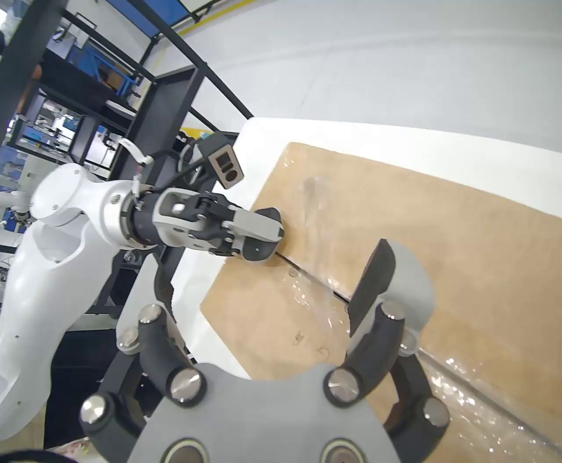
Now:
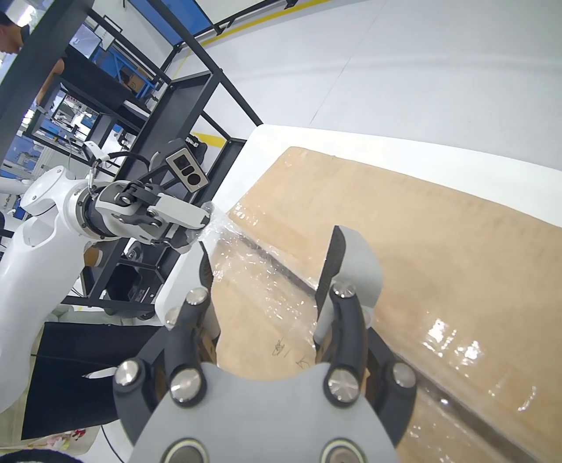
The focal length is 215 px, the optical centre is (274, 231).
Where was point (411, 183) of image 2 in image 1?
[414, 178]
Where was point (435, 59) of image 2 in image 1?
[421, 37]
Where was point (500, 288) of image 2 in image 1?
[502, 275]
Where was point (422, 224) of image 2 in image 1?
[427, 218]
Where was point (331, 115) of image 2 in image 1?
[320, 101]
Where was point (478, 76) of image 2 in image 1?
[465, 53]
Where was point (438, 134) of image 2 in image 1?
[428, 114]
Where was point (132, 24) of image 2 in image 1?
[106, 19]
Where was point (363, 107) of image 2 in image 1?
[352, 91]
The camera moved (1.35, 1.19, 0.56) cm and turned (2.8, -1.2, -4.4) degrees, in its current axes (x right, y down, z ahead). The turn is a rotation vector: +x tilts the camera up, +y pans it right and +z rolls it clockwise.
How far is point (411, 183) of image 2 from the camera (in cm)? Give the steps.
Match in image 1: (414, 178)
Lens distortion: too large to triangulate
Depth by eye ≈ 16.6 cm
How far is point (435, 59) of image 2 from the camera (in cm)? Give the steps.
Match in image 1: (421, 37)
Lens distortion: too large to triangulate
Depth by eye ≈ 99.1 cm
